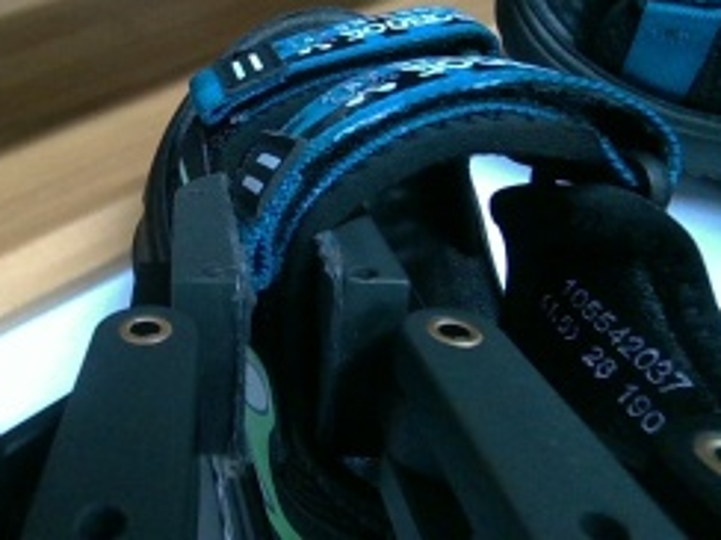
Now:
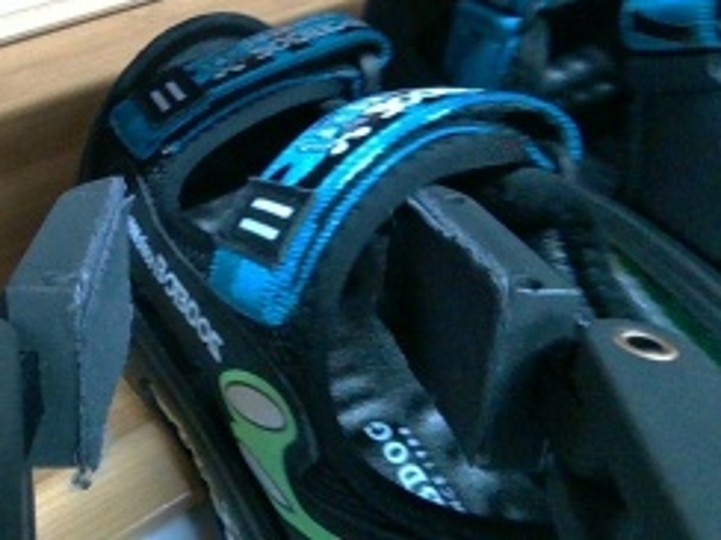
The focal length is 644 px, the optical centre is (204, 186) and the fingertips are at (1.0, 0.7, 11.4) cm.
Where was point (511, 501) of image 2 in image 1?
[280, 170]
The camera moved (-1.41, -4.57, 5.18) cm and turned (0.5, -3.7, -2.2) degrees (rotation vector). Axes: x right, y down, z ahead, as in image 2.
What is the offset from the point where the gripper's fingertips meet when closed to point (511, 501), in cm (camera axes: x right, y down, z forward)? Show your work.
Match in image 1: (280, 170)
Lens distortion: small
Corrected for the turn = (280, 170) rotated by (-0.5, 3.7, 2.2) degrees = (323, 179)
Parallax in y = 179 - 501 = -322 px
Pixels from centre = 179 - 186 = -7 px
Depth = (focal length × move down - pixels from centre × move ahead) / parallax = (644 × (-4.57) - (-7) × 5.18) / (-322) = (-2943.08 - (-36.26)) / (-322) = -2906.82 / (-322) = 9.0 cm
Right of the camera = (x - centre x) × depth / focal length = (511 - 204) × 9.0 / 644 = 4.3 cm
Down from the camera = (y - centre y) × depth / focal length = (501 - 186) × 9.0 / 644 = 4.4 cm
Offset = (right, down, depth) - fingertips = (4.3, 4.4, 9.0) - (1.0, 0.7, 11.4) = (3.3, 3.7, -2.4) cm
Would closing now pinch that exact spot? no
